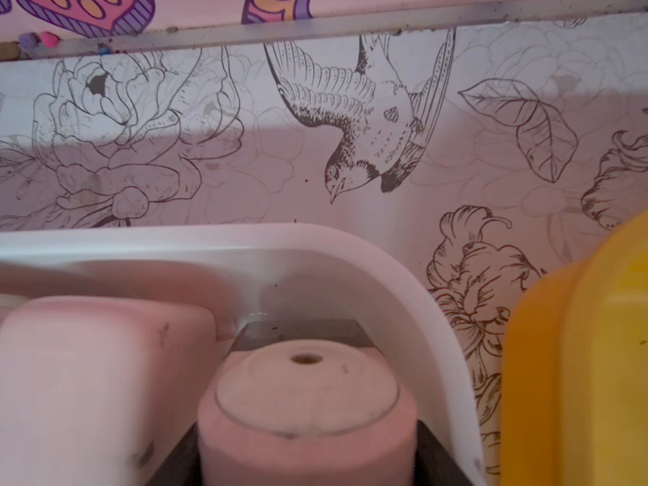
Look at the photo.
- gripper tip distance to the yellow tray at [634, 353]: 5.9 inches
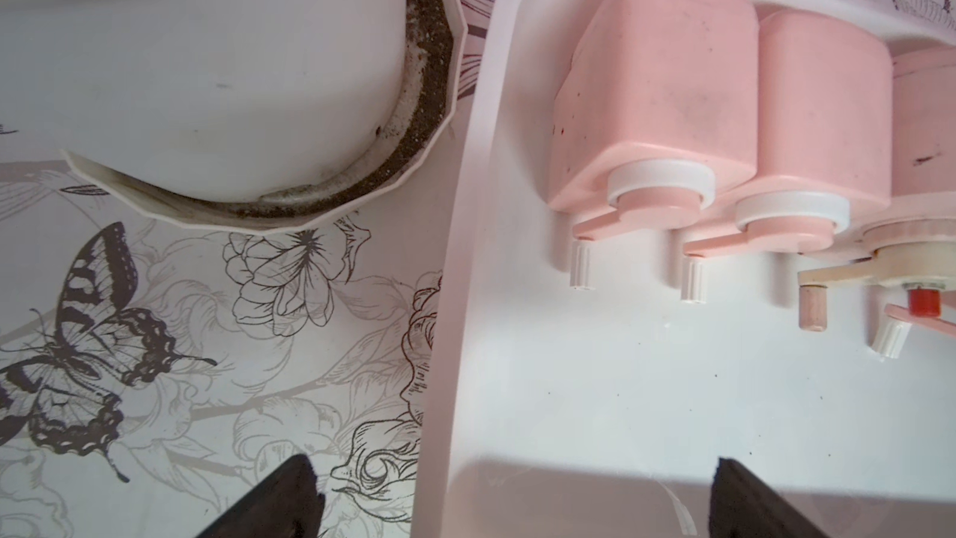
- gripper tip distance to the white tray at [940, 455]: 10.4 inches
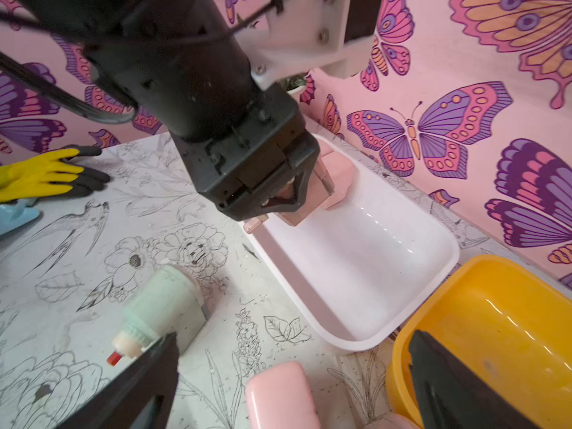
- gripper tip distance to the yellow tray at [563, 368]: 16.1 inches
